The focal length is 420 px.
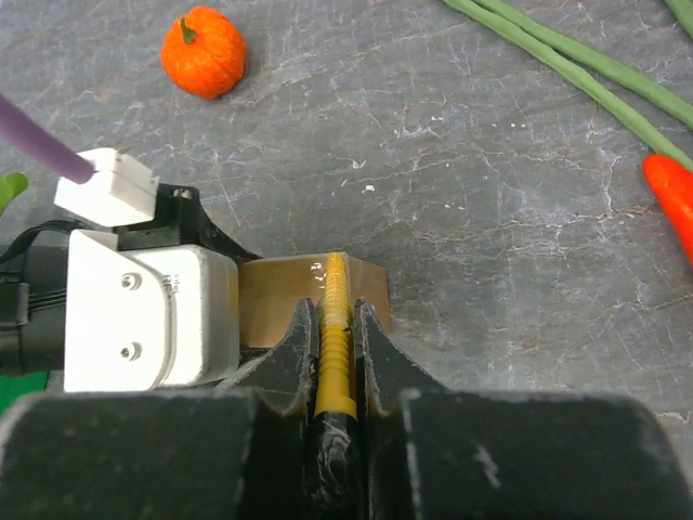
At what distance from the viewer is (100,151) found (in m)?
0.11

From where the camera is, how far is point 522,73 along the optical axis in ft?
1.05

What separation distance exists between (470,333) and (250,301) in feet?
0.50

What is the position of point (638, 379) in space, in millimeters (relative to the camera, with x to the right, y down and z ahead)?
(180, 73, 257)

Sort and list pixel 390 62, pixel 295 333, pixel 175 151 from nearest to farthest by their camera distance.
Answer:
pixel 295 333
pixel 390 62
pixel 175 151

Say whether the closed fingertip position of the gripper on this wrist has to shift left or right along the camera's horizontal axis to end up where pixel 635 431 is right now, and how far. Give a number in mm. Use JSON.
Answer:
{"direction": "right", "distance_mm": 25}

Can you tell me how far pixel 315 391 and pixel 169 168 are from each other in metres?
0.39

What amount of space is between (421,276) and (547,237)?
9.0cm

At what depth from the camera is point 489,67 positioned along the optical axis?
0.33 m

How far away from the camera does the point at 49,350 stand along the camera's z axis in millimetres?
172

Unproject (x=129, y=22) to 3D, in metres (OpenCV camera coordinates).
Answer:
(-0.252, -0.279, 0.490)

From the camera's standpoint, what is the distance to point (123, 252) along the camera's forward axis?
0.13 metres

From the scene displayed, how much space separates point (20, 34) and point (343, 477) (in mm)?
734

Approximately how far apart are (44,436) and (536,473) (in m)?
0.04

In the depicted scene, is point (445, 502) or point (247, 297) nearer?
point (445, 502)

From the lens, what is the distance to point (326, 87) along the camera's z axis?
37.8 cm

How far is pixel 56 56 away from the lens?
0.52m

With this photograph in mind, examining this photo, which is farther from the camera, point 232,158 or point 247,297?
point 232,158

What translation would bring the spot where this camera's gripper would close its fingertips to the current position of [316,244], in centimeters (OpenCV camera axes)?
(-2.1, -3.2, 20.0)

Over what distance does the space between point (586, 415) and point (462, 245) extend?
11.21 inches

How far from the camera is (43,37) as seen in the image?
0.54m

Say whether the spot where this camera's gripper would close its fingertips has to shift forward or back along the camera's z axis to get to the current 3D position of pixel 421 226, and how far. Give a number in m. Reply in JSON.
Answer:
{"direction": "forward", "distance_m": 0.173}

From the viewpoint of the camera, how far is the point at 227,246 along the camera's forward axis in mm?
240

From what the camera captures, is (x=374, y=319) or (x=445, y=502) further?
(x=374, y=319)

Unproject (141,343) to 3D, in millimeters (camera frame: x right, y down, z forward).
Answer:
(-58, 24, 119)

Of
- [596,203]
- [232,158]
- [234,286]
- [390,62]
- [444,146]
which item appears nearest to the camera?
[234,286]

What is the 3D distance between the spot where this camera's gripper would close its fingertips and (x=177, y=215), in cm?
6.2
